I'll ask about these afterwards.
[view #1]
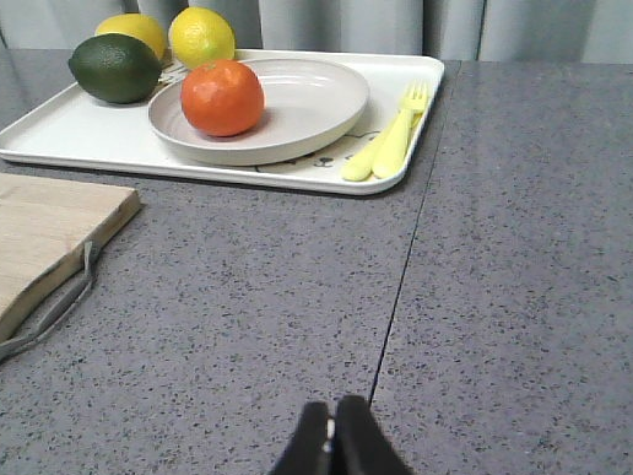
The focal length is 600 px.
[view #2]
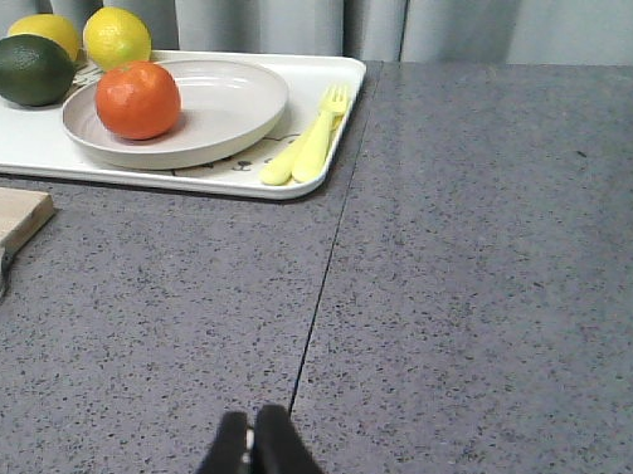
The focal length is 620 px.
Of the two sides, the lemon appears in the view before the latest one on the left.
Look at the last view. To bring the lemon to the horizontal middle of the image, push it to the right.
